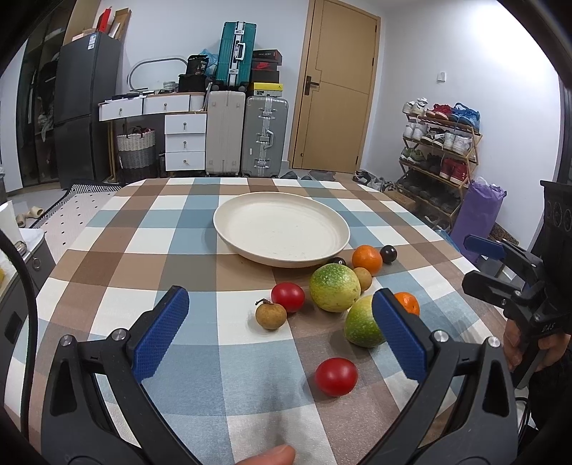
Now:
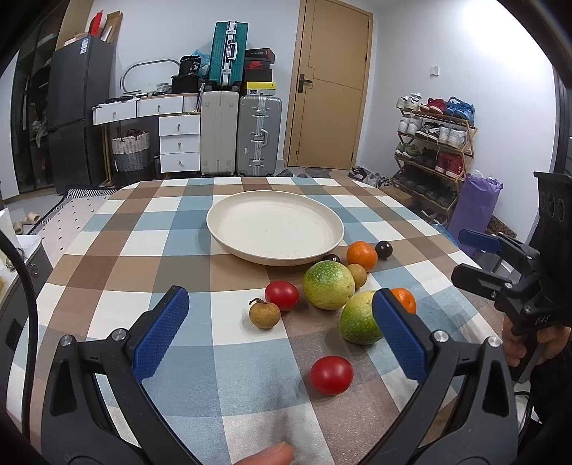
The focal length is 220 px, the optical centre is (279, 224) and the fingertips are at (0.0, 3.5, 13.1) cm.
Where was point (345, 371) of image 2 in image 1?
[350, 373]
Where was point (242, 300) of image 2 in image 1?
[248, 301]
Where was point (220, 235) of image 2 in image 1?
[227, 235]
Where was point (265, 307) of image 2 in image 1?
[272, 308]
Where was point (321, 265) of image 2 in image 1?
[328, 267]
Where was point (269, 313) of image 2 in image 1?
[277, 314]
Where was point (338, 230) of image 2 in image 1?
[343, 234]
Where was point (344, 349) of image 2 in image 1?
[348, 351]
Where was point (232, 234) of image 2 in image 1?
[239, 234]
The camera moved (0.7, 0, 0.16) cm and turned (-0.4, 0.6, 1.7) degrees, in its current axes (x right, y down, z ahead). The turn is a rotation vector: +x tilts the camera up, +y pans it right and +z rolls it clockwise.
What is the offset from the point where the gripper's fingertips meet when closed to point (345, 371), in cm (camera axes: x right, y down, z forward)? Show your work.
Same point in image 1: (350, 373)
Lens distortion: too large to triangulate
Depth by eye ≈ 13.9 cm
Right of the camera ≈ 5.1 cm
Down from the camera ≈ 11.5 cm
Offset = (right, down, depth) − fingertips = (5.1, 11.5, 13.9) − (0.0, 3.5, 13.1) = (5.1, 8.0, 0.8) cm
Is that point where the fingertips would close? no
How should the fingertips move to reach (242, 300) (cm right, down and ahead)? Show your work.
Same point in image 1: (248, 301)
Lens distortion: small
Without the rotation = (248, 301) rotated by (0.4, -0.6, -1.7) degrees = (248, 300)
Disparity in x = 248 − 242 = 6 px, too small to triangulate
Depth by eye ≈ 23.4 cm
Right of the camera ≈ -4.2 cm
Down from the camera ≈ 8.5 cm
Offset = (right, down, depth) − fingertips = (-4.2, 8.5, 23.4) − (0.0, 3.5, 13.1) = (-4.2, 5.0, 10.3) cm
Is that point where the fingertips would close? no
